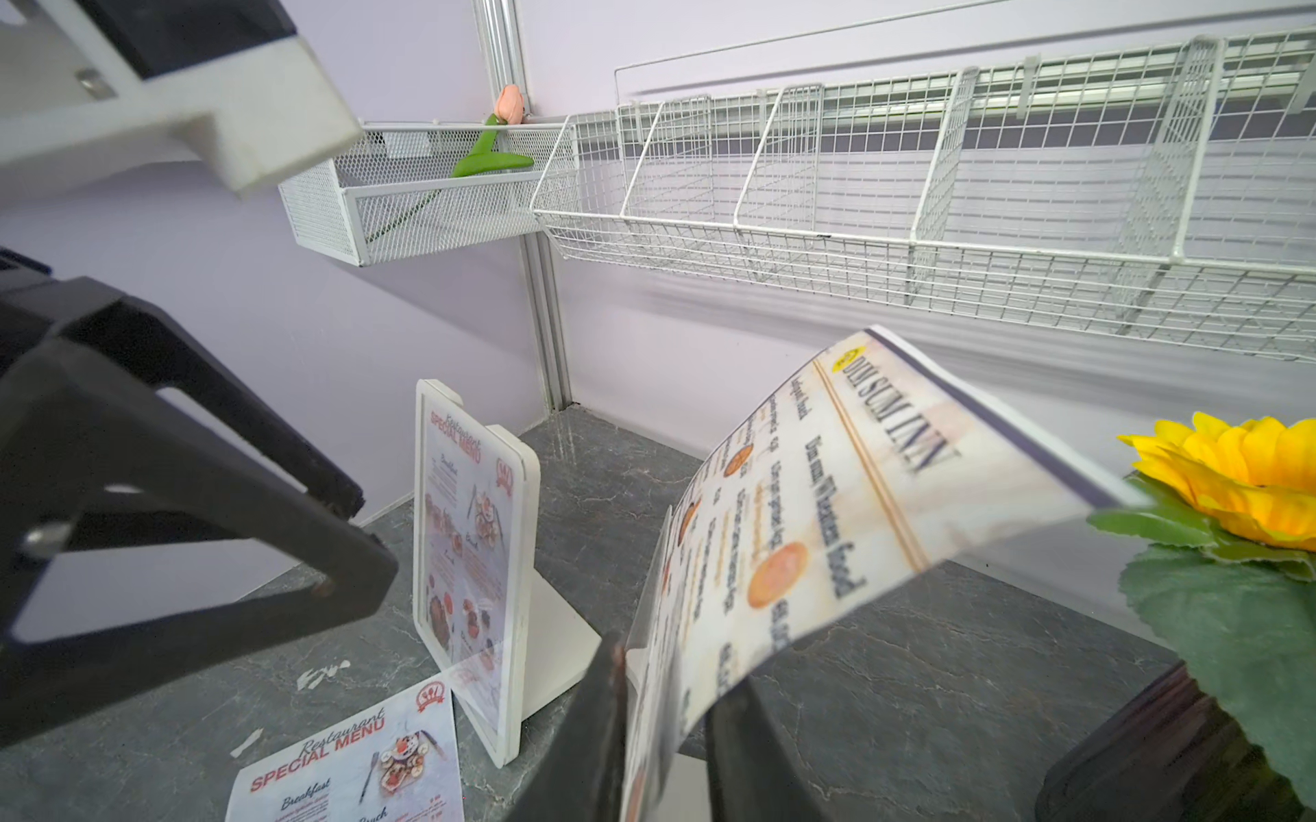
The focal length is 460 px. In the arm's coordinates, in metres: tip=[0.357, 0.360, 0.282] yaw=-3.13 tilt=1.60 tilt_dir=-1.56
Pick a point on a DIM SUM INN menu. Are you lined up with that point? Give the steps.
DIM SUM INN menu: at (854, 483)
Going straight down, the gripper lands at: (664, 662)
Gap right in the image ≈ 0.037 m
Gap up in the image ≈ 0.007 m
Image right, in the arm's axes = (cos(yaw), sin(yaw)) = (cos(-3.13), sin(-3.13)) = (-1.000, -0.012)
Image up, in the arm's axes = (-sin(yaw), cos(yaw)) = (0.012, -1.000)
Move = gap right × image right + gap up × image up = 0.037 × (-1.000, -0.012) + 0.007 × (0.012, -1.000) = (-0.037, -0.007) m
Target = tip + move = (0.357, 0.360) + (-0.037, -0.007) = (0.320, 0.353) m
Distance to move = √((-0.037)² + (-0.007)²) = 0.038 m
Lined up (within 0.02 m)? 0.038 ≥ 0.02, so no
